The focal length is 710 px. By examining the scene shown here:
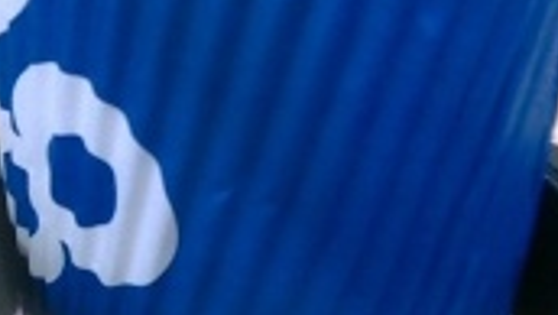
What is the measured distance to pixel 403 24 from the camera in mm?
54

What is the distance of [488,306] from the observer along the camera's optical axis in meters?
0.077

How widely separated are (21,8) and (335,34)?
27 millimetres

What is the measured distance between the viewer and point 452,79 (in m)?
0.058

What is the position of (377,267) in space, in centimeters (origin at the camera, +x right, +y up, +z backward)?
(0.9, -1.0, -6.4)

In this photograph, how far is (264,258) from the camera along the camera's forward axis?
62 mm

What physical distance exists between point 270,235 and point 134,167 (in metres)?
0.013

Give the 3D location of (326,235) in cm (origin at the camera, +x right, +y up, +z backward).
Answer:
(0.4, -0.7, -6.2)

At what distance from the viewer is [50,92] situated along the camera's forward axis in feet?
0.197

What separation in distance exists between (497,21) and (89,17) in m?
0.032

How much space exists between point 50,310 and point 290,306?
2.7 centimetres

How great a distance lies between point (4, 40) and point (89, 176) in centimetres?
1.5

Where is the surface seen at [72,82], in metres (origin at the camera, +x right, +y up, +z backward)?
(-0.017, 0.006, -0.058)

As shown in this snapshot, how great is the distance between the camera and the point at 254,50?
0.177ft

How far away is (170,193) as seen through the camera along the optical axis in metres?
0.060

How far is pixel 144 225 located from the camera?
2.44 inches

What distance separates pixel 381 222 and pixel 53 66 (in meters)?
0.031

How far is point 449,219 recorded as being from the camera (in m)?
0.065
